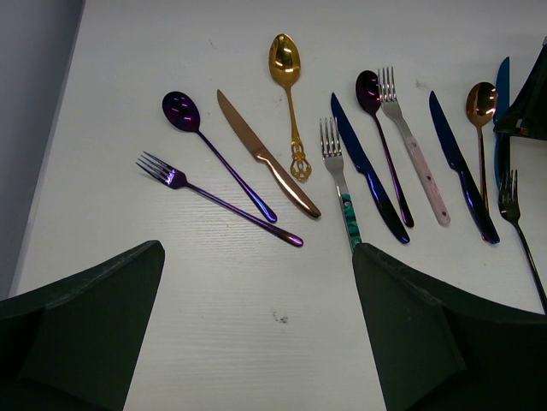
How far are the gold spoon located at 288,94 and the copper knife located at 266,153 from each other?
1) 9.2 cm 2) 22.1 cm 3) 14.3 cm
1)
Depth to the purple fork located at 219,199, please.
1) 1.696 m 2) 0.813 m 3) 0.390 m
3)
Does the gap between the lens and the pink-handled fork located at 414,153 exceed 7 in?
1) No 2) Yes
2)
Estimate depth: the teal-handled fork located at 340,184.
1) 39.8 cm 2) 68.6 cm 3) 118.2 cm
1)
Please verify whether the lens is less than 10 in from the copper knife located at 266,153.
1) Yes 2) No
2)
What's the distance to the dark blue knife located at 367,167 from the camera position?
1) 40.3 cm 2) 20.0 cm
1)
